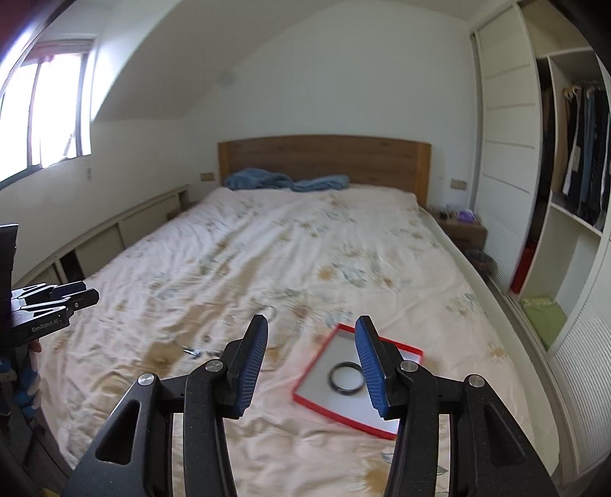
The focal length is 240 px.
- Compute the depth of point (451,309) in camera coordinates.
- About 57 centimetres from the camera.
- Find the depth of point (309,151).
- Roughly 181 centimetres.
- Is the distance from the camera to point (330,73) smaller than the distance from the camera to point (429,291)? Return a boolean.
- false
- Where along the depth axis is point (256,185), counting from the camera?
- Somewhere near 162 centimetres.
